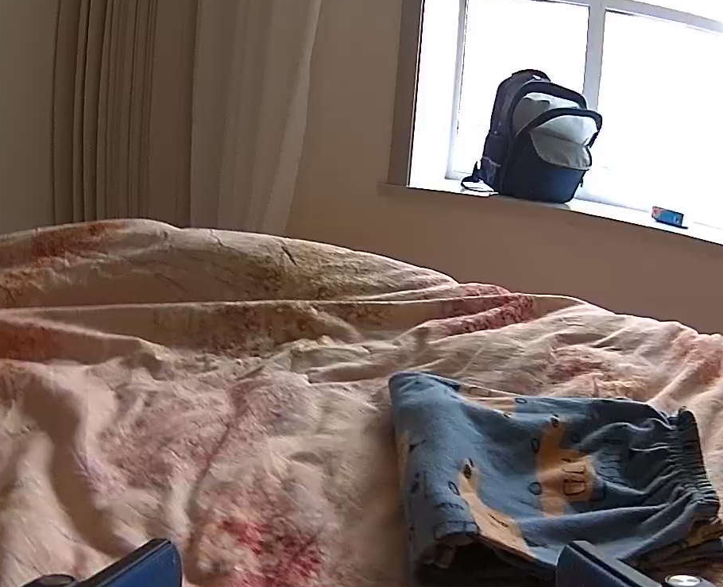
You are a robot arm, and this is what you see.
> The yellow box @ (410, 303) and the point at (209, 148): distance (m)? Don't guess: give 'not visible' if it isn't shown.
not visible
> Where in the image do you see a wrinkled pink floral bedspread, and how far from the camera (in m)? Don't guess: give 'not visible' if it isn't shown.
(44, 407), 0.39 m
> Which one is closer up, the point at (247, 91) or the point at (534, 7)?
The point at (247, 91) is closer to the camera.
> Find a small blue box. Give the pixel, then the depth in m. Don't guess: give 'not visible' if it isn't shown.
(670, 216), 1.85 m
